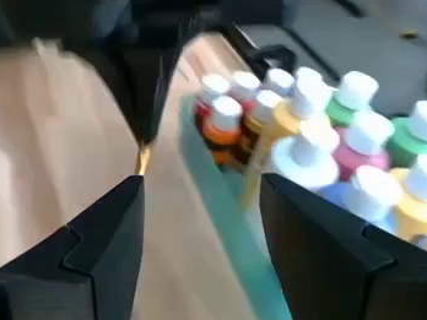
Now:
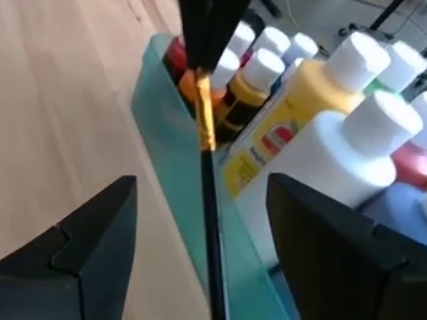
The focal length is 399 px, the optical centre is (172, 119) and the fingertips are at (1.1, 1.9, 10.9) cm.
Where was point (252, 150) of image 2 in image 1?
[256, 167]
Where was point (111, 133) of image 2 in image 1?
[165, 171]
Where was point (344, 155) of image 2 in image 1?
[288, 169]
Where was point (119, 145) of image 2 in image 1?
[172, 179]
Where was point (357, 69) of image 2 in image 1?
[303, 103]
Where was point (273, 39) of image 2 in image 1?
[275, 80]
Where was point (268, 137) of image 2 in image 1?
[262, 158]
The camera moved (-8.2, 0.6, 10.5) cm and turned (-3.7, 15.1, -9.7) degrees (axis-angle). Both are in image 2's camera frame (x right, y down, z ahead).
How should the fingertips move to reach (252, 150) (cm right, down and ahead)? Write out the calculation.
Same point in image 1: (256, 167)
Lens distortion: small
Without the rotation = (256, 167) rotated by (3.7, -15.1, 9.7) degrees = (143, 145)
Parallax in x = 143 − 252 = -109 px
Pixels from centre = 143 − 172 = -29 px
Depth = (focal length × move right − pixels from centre × move ahead) / parallax = (399 × (-8.2) − (-29) × 10.5) / (-109) = (-3271.8 − (-304.5)) / (-109) = -2967.3 / (-109) = 27.2 cm
Right of the camera = (x − centre x) × depth / focal length = (252 − 172) × 27.2 / 399 = 5.5 cm
Down from the camera = (y − centre y) × depth / focal length = (150 − 119) × 27.2 / 399 = 2.1 cm
From the fingertips = (right, down, depth) − fingertips = (5.5, 2.1, 27.2) − (1.1, 1.9, 10.9) = (4.4, 0.2, 16.3) cm
Between the fingers? no
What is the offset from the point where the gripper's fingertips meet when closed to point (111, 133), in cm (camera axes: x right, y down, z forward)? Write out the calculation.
Same point in image 1: (165, 171)
Lens distortion: small
Without the rotation = (165, 171) rotated by (3.7, -15.1, 9.7) degrees = (51, 135)
Parallax in x = 51 − 111 = -60 px
Pixels from centre = 51 − 172 = -121 px
Depth = (focal length × move right − pixels from centre × move ahead) / parallax = (399 × (-8.2) − (-121) × 10.5) / (-60) = (-3271.8 − (-1270.5)) / (-60) = -2001.3 / (-60) = 33.4 cm
Right of the camera = (x − centre x) × depth / focal length = (111 − 172) × 33.4 / 399 = -5.1 cm
Down from the camera = (y − centre y) × depth / focal length = (133 − 119) × 33.4 / 399 = 1.2 cm
From the fingertips = (right, down, depth) − fingertips = (-5.1, 1.2, 33.4) − (1.1, 1.9, 10.9) = (-6.2, -0.7, 22.5) cm
Between the fingers? no
